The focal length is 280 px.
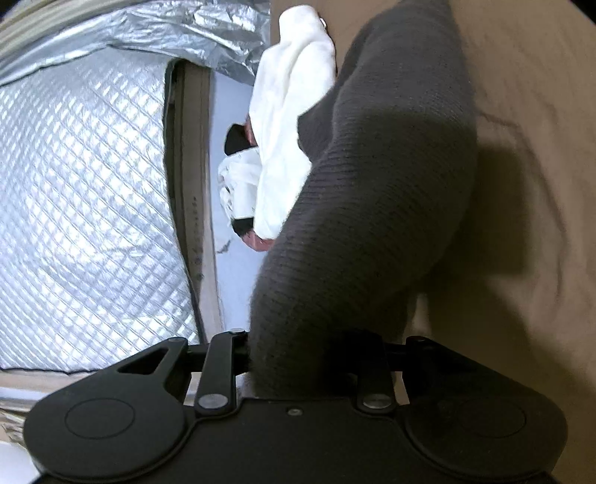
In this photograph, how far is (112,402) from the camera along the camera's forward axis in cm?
4.7

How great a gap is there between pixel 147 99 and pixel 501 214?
3.190 feet

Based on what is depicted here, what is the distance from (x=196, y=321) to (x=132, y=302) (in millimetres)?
272

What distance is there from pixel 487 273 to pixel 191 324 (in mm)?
1059

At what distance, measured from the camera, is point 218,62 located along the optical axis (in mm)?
842

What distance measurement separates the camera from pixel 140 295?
0.92m

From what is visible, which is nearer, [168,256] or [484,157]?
[484,157]

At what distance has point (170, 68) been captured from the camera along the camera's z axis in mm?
685

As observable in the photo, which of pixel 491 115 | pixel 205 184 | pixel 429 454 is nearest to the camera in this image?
pixel 429 454

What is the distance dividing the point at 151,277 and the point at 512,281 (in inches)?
40.73

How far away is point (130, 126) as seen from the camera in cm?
70.8

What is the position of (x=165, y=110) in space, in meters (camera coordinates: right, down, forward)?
(-0.432, -0.475, 0.714)

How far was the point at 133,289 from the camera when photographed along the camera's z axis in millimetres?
906

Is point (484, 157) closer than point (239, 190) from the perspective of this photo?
Yes

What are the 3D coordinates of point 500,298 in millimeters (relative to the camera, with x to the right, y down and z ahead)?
(131, 26, 144)

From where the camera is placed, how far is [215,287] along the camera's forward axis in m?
1.06

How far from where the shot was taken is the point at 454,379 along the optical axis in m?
0.06

